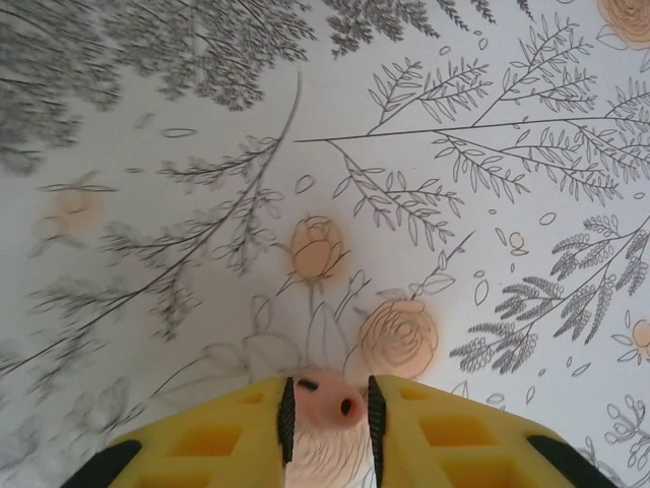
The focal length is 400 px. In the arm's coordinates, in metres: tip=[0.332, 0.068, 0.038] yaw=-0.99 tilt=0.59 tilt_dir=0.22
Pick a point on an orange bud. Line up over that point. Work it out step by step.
Orange bud: at (327, 398)
Where the gripper would land: (312, 373)
Gap right in the picture: about 0.003 m
Gap up in the picture: about -0.006 m
Picture right, in the arm's axes = (cos(yaw), sin(yaw)) = (cos(-0.99), sin(-0.99)) = (0.549, -0.836)
Picture up, in the arm's axes = (-sin(yaw), cos(yaw)) = (0.836, 0.549)
Move = gap right * picture right + gap up * picture up = 0.003 * (0.549, -0.836) + (-0.006) * (0.836, 0.549) = (-0.003, -0.006) m
Target = tip + move = (0.332, 0.068) + (-0.003, -0.006) = (0.329, 0.062) m
Distance to move = sqrt((-0.003)^2 + (-0.006)^2) = 0.007 m
Lined up to begin with (within 0.02 m)? 0.007 < 0.02, so yes
